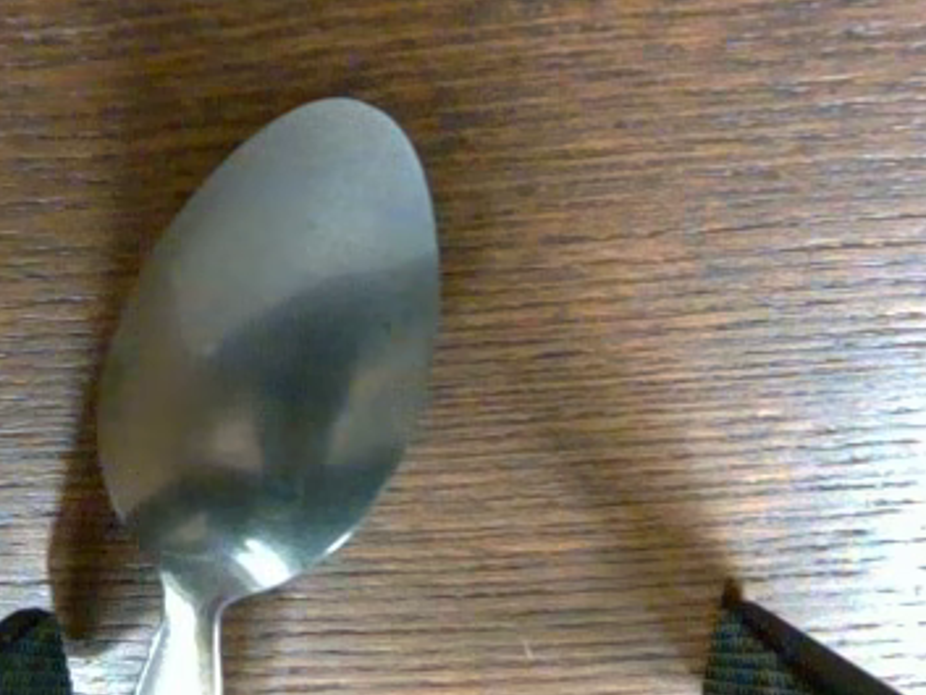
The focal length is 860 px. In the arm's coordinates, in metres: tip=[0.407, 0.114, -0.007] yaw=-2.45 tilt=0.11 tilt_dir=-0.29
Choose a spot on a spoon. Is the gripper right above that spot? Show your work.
Spoon: pixel (276, 331)
Going straight down, the gripper lands at: (386, 633)
Offset right in the image ≈ -0.009 m
Offset up in the image ≈ 0.040 m
Image right, in the arm's axes = (cos(yaw), sin(yaw)) = (cos(-2.45), sin(-2.45)) = (-0.770, -0.638)
Image up, in the arm's axes = (-sin(yaw), cos(yaw)) = (0.638, -0.770)
Move = offset right × image right + offset up × image up = -0.009 × (-0.770, -0.638) + 0.040 × (0.638, -0.770) = (0.032, -0.025) m
New position = tip + move = (0.407, 0.114) + (0.032, -0.025) = (0.439, 0.089) m
Distance to move = √(0.032² + (-0.025)²) = 0.041 m
Lined up (within 0.02 m)? 0.041 ≥ 0.02, so no
